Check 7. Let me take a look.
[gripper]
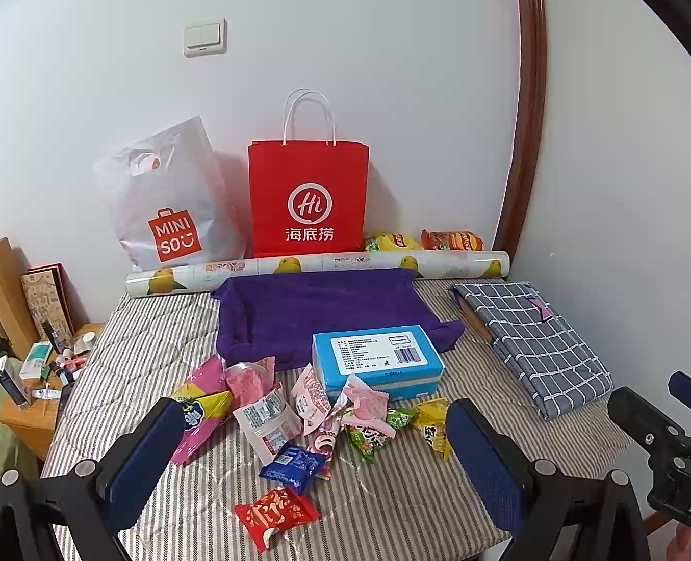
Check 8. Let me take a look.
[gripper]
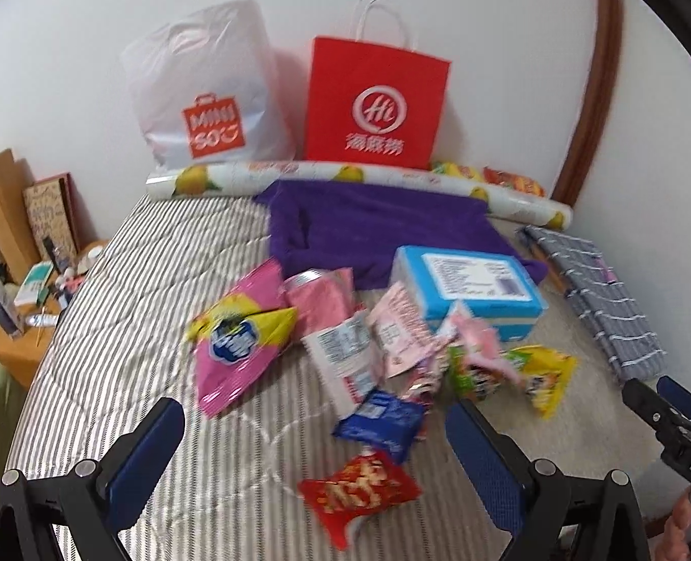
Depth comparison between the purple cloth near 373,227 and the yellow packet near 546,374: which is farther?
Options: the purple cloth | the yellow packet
the purple cloth
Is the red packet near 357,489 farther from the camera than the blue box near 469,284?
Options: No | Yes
No
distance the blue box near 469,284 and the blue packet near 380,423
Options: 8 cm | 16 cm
16 cm
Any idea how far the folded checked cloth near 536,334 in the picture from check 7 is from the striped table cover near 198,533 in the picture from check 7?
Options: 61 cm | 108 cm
61 cm
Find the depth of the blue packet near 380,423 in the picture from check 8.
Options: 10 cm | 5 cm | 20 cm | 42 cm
20 cm
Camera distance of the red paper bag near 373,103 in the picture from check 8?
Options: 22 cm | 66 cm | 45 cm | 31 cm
45 cm
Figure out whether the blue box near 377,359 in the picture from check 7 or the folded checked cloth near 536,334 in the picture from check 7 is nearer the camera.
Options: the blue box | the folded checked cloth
the blue box
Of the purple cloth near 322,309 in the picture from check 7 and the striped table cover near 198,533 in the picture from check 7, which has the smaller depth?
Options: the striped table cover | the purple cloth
the striped table cover
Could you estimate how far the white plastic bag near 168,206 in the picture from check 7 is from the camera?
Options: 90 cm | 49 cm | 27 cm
49 cm
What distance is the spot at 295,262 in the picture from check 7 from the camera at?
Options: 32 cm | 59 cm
59 cm
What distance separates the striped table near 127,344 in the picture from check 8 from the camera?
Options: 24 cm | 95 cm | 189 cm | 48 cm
24 cm
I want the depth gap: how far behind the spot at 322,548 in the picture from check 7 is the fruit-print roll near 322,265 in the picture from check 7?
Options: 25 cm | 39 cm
39 cm
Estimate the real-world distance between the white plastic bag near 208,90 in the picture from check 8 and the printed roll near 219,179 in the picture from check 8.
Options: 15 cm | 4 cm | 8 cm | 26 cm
15 cm
